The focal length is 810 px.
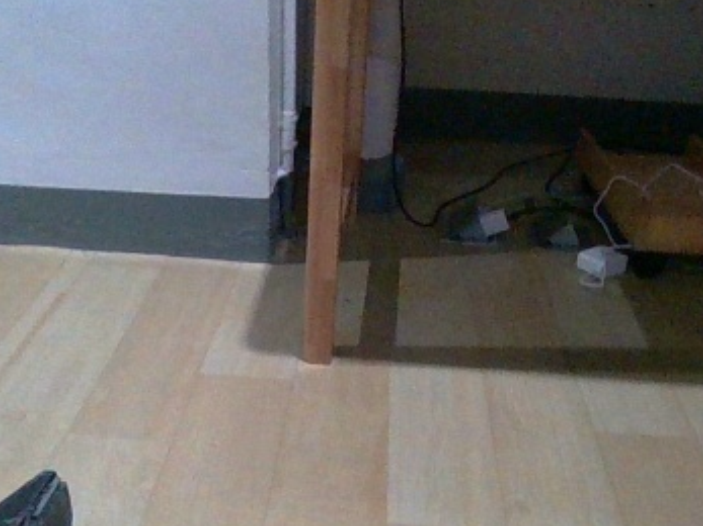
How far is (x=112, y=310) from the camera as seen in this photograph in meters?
1.143

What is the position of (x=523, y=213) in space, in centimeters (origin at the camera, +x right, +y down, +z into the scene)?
(32.5, -9.1, 156.2)

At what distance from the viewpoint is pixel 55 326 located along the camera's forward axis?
1.095 meters

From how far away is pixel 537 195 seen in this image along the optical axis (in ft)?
5.384

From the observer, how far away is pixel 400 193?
151.8 cm

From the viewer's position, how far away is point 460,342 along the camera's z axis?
114.4 cm

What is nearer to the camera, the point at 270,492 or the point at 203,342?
the point at 270,492

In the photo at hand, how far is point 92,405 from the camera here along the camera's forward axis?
956 millimetres

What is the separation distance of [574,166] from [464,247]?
45.6cm

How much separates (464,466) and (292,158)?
603 millimetres

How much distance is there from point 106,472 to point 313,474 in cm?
22.7

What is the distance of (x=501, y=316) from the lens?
1217 mm

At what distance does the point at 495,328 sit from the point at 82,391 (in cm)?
58.4

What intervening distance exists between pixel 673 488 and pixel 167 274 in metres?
0.770

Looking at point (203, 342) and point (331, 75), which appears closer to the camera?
point (331, 75)

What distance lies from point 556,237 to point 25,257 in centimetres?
90.5

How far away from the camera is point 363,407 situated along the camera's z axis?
0.993 meters

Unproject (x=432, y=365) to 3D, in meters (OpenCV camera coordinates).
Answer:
(0.108, 0.139, 1.087)

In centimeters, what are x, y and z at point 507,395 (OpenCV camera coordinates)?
(20.0, 17.1, 103.6)

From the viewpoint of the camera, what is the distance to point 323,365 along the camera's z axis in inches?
42.01
